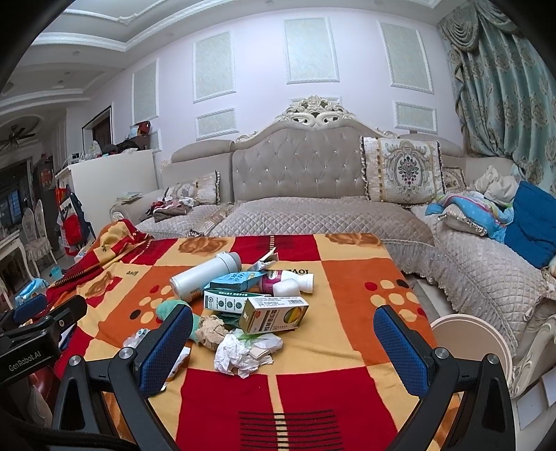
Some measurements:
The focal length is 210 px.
Identify whichever of the spot at pixel <345, 193> and the yellow box located at <276, 313> lies farther from the camera. Format: JSON
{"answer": "spot at pixel <345, 193>"}

The spot at pixel <198, 223> — depth, in feet? Format: JSON
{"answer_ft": 4.5}

Is it the spot at pixel <316, 428> or the spot at pixel <259, 365> that's closer to the camera? Format: JSON
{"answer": "spot at pixel <316, 428>"}

